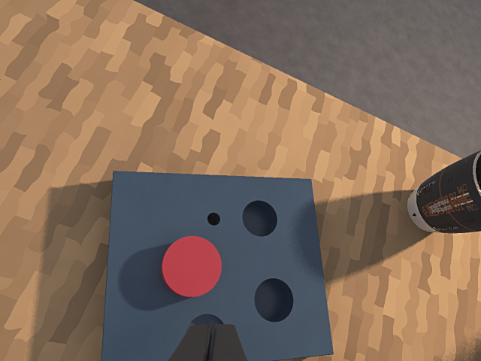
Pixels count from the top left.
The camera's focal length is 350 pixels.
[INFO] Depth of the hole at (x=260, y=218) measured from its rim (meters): 0.018 metres
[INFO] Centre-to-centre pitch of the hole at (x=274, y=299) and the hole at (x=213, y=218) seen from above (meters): 0.082 metres
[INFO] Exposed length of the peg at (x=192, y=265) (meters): 0.014 metres
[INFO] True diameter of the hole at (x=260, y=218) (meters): 0.032 metres
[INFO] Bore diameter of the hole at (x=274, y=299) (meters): 0.034 metres
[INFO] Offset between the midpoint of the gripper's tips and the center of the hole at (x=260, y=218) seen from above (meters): 0.107 metres
